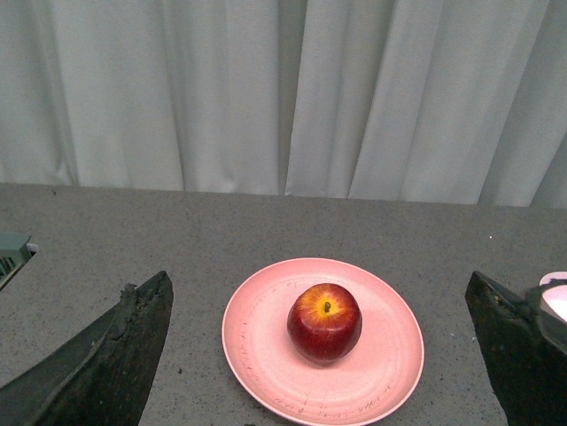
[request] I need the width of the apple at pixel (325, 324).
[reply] 7.9 cm.
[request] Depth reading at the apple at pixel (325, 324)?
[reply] 35.2 cm.
